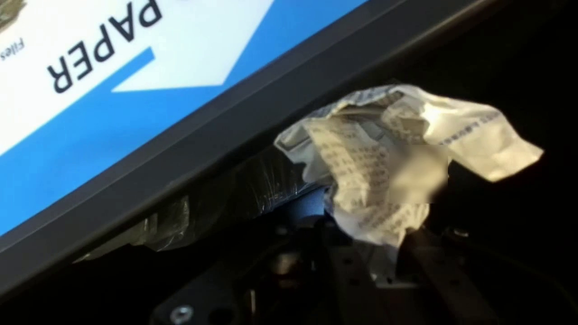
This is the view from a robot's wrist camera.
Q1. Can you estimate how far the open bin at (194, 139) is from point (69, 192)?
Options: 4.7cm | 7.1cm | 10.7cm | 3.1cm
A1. 7.1cm

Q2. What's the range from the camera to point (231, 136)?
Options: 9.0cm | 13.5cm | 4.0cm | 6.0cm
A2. 13.5cm

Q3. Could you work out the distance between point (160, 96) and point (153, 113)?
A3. 0.8cm.

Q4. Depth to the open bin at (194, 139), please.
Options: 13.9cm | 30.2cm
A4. 13.9cm

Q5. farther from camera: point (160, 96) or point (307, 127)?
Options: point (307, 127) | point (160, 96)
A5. point (160, 96)

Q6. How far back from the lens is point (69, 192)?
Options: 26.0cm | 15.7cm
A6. 15.7cm

